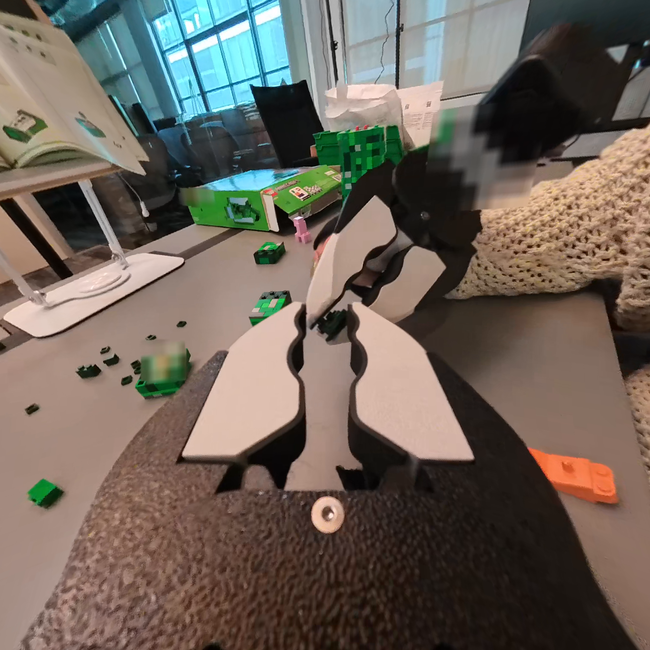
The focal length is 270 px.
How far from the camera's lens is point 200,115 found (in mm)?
3558

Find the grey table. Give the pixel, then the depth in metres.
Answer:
[218,274], 0.421 metres

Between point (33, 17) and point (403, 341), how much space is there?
650 millimetres

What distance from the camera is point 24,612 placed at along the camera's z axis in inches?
5.25

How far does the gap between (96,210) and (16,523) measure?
447 millimetres

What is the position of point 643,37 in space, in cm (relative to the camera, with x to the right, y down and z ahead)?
(192.7, -174.2, 165.0)

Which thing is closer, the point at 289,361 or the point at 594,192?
the point at 289,361

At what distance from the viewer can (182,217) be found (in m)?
2.979

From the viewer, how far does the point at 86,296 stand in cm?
40.8

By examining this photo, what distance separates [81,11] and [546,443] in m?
6.933

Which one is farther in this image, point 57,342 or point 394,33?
point 394,33

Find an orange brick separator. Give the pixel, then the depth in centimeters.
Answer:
(577,475), 13.6 centimeters

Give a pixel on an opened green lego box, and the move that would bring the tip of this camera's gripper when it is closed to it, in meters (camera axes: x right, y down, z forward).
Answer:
[246,200], offset (-0.152, -0.231, 0.383)

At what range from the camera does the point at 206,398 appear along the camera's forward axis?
0.252 feet

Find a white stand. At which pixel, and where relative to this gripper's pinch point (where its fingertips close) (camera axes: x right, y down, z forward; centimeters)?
(95, 281), offset (-37.0, -6.1, 29.5)

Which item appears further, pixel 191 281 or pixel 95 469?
pixel 191 281

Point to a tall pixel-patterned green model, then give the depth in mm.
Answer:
[362, 154], 387 mm

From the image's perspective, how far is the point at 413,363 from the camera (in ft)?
0.295

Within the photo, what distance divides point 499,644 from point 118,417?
0.270m

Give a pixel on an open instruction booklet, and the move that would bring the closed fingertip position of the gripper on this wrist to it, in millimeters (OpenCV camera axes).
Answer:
[52, 119], offset (-318, -231, 175)

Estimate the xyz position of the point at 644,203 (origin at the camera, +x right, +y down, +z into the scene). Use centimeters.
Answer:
(21.6, -8.2, 18.5)

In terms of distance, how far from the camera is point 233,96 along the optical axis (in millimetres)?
4548

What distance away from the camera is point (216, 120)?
352.1 cm
